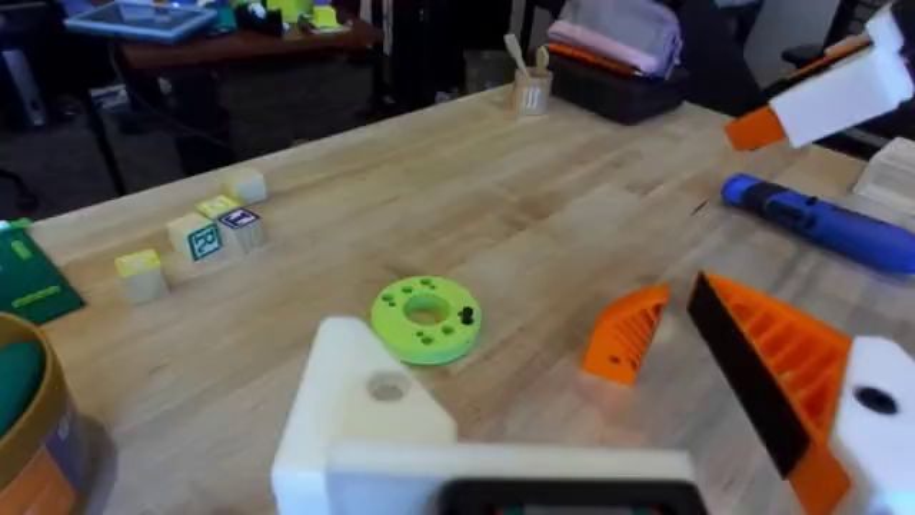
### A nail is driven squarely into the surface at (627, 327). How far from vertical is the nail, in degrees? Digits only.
89

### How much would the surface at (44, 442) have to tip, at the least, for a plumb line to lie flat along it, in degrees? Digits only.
0

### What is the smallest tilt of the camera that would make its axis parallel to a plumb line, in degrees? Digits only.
53

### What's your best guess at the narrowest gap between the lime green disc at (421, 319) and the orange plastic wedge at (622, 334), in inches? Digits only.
3.2

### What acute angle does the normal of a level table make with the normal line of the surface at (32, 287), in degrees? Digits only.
1

